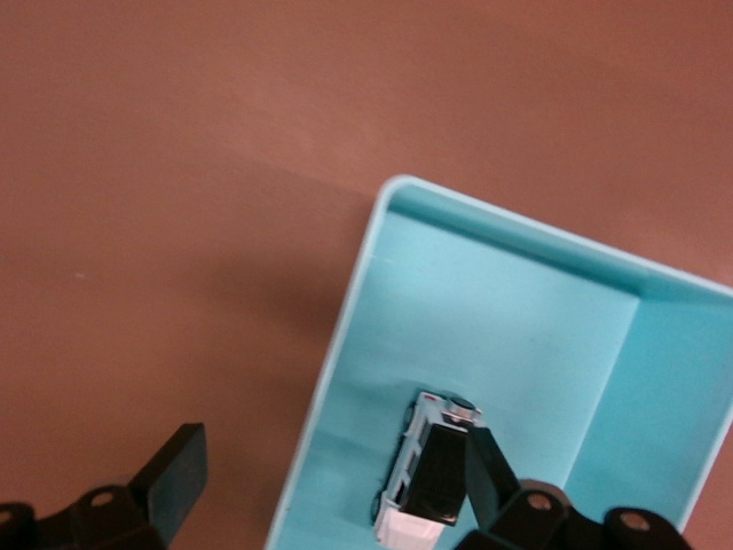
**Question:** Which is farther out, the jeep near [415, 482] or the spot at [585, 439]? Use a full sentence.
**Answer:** Depth comparison of the jeep near [415, 482] and the spot at [585, 439]: the farther is the spot at [585, 439].

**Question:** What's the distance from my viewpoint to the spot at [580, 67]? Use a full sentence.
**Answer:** The z-distance from the camera to the spot at [580, 67] is 0.328 m.

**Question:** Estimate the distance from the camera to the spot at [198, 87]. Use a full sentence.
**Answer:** The estimated depth of the spot at [198, 87] from the camera is 0.312 m.

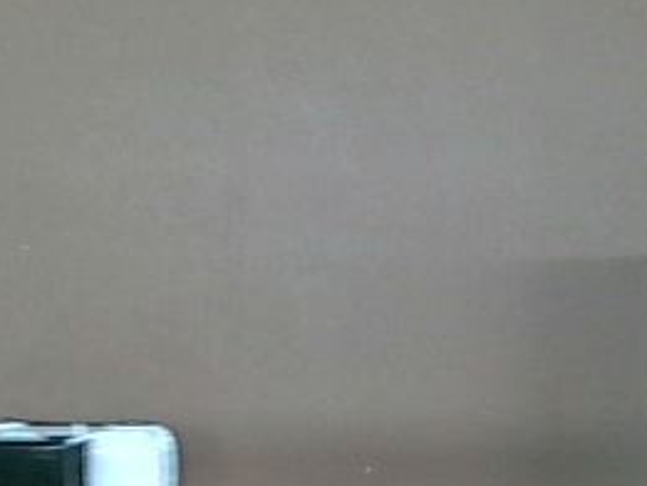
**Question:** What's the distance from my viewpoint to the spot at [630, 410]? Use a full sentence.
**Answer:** The z-distance from the camera to the spot at [630, 410] is 0.555 m.

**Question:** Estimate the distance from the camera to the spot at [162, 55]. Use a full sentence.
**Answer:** The estimated depth of the spot at [162, 55] from the camera is 0.564 m.

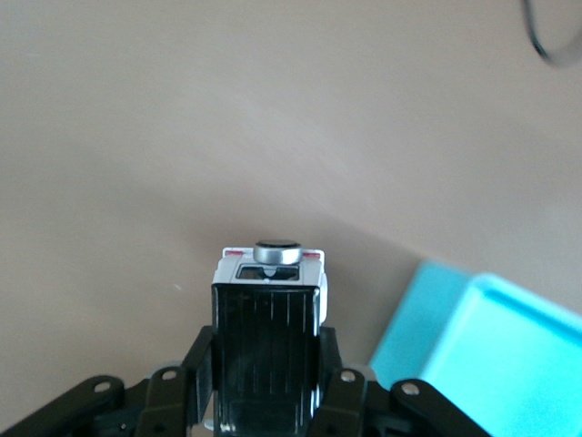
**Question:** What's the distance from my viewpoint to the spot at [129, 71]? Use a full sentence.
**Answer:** The z-distance from the camera to the spot at [129, 71] is 0.305 m.

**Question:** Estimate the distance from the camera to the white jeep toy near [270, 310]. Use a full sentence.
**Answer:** The estimated depth of the white jeep toy near [270, 310] from the camera is 0.147 m.

